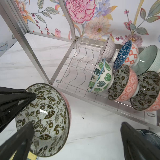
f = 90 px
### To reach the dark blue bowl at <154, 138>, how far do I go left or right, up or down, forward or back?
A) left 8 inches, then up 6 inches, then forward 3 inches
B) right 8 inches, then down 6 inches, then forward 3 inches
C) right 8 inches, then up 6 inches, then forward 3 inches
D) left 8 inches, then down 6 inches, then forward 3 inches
B) right 8 inches, then down 6 inches, then forward 3 inches

